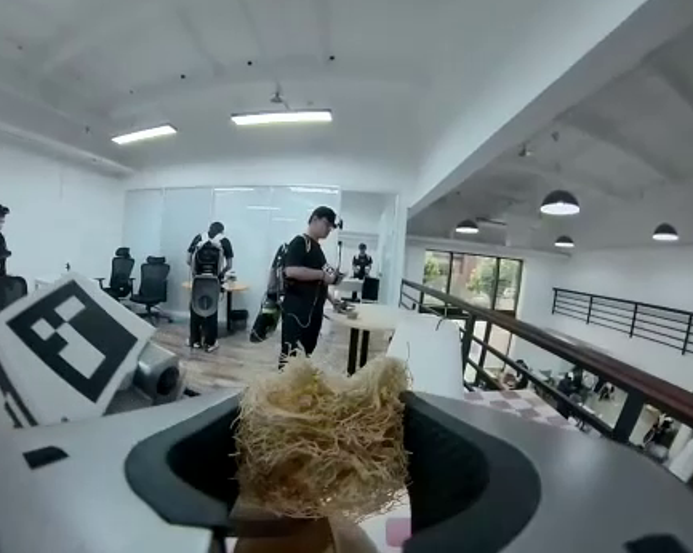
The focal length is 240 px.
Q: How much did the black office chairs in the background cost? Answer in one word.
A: Unknown
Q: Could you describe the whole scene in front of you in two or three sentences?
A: This is a bright, white-walled room on an upper level, with strip lights on the ceiling, black office chairs and a few people in dark clothes, some of them standing near tables. On the right, a railing overlooks a lower area with dome-shaped hanging lamps and large windows. A bundle of stringy fibres is up close, with a black and white printed marker to its left.
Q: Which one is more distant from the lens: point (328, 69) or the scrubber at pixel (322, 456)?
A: point (328, 69)
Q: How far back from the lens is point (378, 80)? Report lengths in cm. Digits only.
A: 260
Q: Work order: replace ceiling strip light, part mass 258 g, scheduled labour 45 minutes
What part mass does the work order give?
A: The work order gives a part mass of 258 g.
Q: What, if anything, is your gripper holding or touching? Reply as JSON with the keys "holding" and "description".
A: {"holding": true, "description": "a tangled clump of pale, straw-coloured fibres"}
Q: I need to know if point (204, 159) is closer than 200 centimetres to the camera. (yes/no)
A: no
